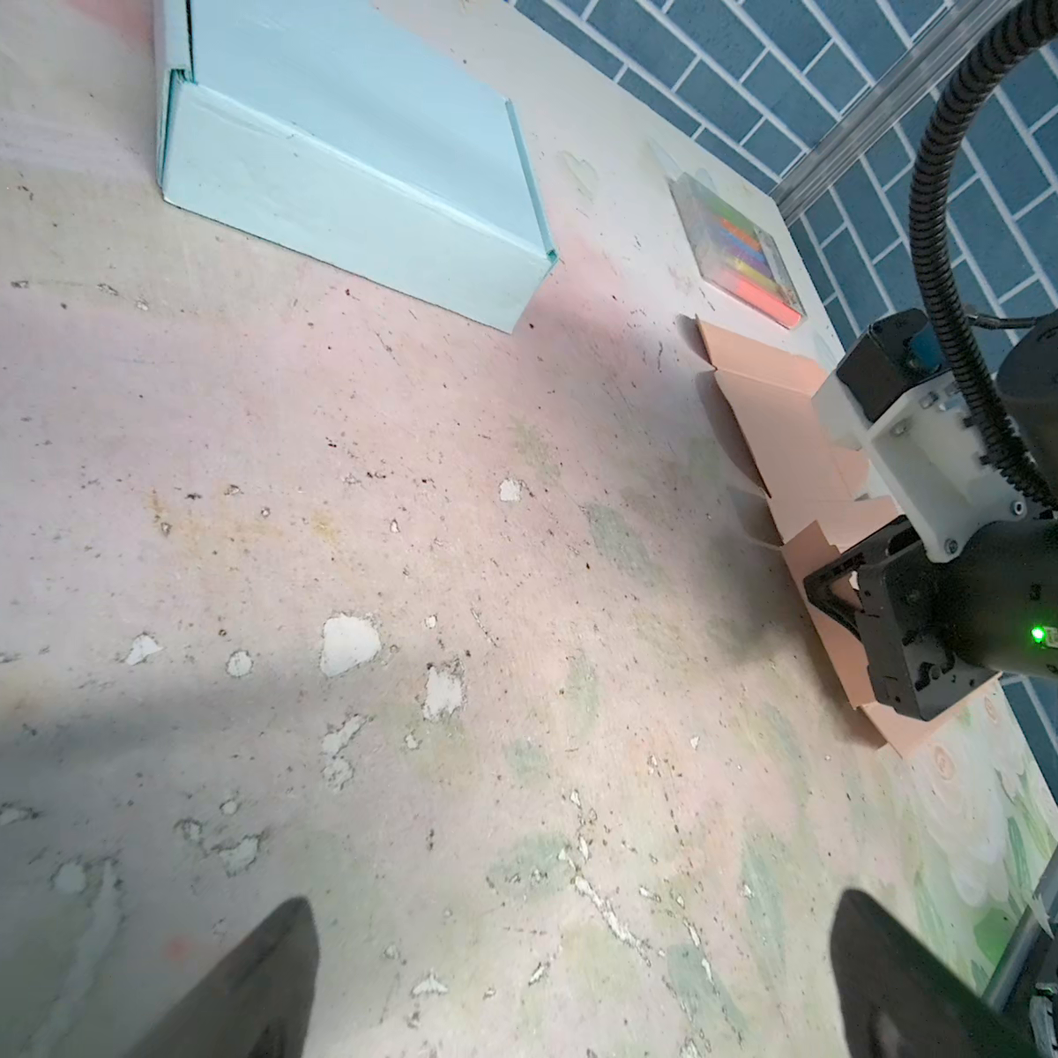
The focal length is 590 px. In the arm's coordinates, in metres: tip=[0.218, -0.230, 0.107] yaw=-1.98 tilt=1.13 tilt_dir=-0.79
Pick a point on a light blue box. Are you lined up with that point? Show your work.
Light blue box: pixel (337, 141)
Where the gripper would land, going straight down: (331, 937)
Error right in the picture ~ -0.061 m
Error up in the picture ~ 0.233 m
Picture right, in the arm's axes = (cos(yaw), sin(yaw)) = (cos(-1.98), sin(-1.98)) = (-0.398, -0.917)
Picture up, in the arm's axes = (-sin(yaw), cos(yaw)) = (0.917, -0.398)
Move = error right * picture right + error up * picture up = -0.061 * (-0.398, -0.917) + 0.233 * (0.917, -0.398) = (0.238, -0.037) m
Target = tip + move = (0.218, -0.230) + (0.238, -0.037) = (0.456, -0.267) m
Distance to move = sqrt(0.238**2 + (-0.037)**2) = 0.241 m
Lined up (within 0.02 m)? 0.241 >= 0.02, so no
